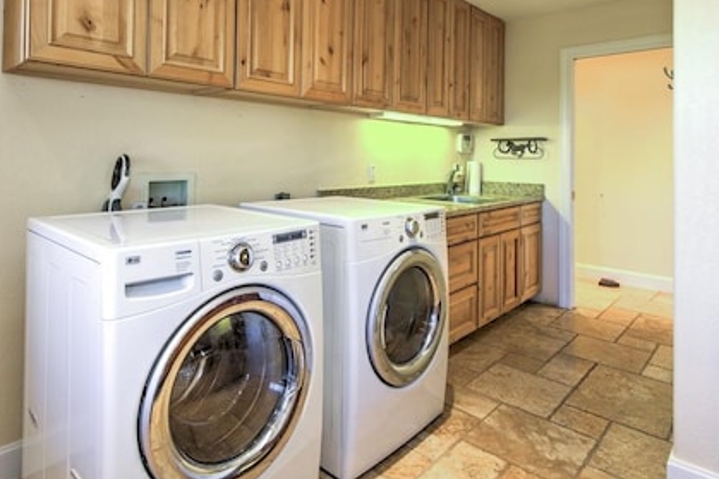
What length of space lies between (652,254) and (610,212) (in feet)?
1.80

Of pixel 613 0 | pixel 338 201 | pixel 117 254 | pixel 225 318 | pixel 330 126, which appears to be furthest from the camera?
pixel 613 0

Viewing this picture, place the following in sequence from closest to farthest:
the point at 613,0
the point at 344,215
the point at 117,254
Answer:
the point at 117,254, the point at 344,215, the point at 613,0

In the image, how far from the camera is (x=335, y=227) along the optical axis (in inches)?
66.7

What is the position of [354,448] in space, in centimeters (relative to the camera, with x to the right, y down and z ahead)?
(-3, 75, 178)

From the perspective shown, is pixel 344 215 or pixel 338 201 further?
pixel 338 201

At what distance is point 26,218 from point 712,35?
7.94 feet

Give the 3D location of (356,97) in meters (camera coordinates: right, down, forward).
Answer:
(-0.03, -0.76, 2.55)

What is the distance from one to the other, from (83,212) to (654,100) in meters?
4.96

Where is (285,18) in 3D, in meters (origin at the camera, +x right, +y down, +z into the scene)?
(-0.34, -1.01, 2.12)

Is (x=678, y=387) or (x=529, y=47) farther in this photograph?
(x=529, y=47)

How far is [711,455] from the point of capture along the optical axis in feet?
5.87

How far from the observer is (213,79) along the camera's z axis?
1.86 meters

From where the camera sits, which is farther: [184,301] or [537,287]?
[537,287]

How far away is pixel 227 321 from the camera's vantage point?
4.22 feet

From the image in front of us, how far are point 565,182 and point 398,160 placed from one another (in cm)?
141

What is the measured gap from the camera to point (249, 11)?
1.97m

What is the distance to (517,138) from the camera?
13.6 feet

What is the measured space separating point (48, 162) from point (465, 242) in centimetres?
225

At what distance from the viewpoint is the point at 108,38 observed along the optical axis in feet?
5.05

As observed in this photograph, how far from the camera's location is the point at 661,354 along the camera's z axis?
3.20 metres

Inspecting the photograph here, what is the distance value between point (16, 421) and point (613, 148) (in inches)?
207

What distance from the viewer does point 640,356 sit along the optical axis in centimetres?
316
